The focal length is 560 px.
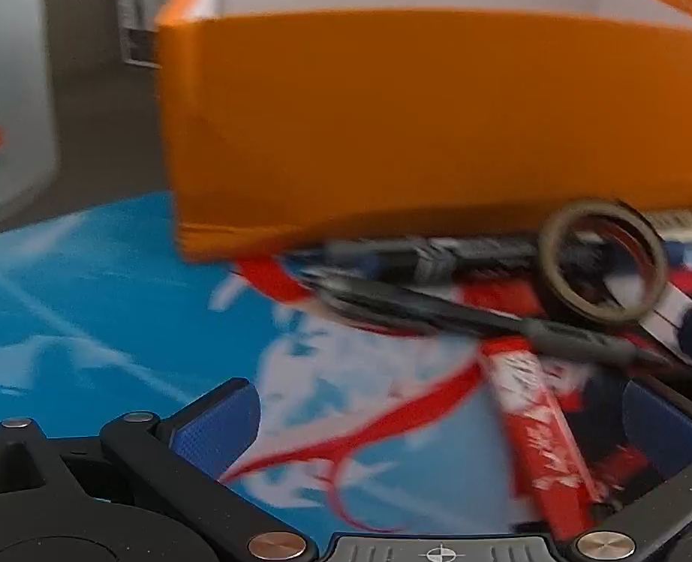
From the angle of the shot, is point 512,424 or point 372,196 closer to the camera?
point 512,424

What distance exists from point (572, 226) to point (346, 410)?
4.42 inches

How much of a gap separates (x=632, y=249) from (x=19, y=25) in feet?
1.026

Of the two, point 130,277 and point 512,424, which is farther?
point 130,277

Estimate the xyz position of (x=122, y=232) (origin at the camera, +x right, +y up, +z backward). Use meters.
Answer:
(-0.108, 0.021, -0.253)

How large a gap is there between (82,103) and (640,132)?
0.380 meters

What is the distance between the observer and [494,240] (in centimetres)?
22.2

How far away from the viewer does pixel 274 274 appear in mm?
228

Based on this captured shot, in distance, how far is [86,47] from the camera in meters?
0.433

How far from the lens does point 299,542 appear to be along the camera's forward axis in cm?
6.7

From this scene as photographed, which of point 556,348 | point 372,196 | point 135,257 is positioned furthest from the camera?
point 135,257

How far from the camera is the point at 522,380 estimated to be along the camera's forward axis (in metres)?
0.173

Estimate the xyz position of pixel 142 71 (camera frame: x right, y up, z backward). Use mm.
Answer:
(-175, 169, -424)

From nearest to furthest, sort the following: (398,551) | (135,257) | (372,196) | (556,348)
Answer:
(398,551), (556,348), (372,196), (135,257)

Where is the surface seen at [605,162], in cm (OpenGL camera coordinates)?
(11.0, 5.1, -21.7)

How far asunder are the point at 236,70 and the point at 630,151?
0.166 m

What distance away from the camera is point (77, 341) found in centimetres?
20.2

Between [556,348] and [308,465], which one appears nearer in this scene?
[308,465]

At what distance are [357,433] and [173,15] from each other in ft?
0.519

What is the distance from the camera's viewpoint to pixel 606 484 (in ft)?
0.493

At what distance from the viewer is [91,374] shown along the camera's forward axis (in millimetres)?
189

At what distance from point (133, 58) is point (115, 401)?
1.167 feet

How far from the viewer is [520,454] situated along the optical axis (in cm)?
15.8
